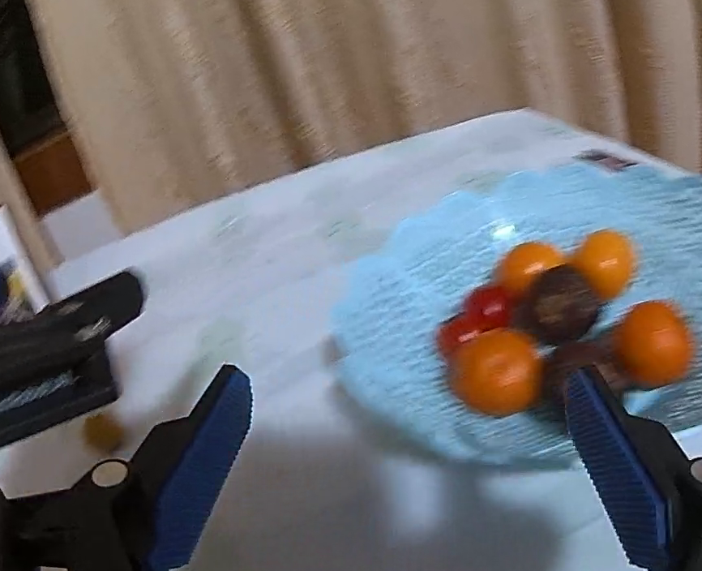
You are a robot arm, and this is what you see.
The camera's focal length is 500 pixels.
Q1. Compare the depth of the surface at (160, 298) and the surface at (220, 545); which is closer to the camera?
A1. the surface at (220, 545)

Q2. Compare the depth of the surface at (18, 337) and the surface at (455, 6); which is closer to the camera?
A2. the surface at (18, 337)

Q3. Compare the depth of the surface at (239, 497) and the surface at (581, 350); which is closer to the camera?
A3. the surface at (581, 350)

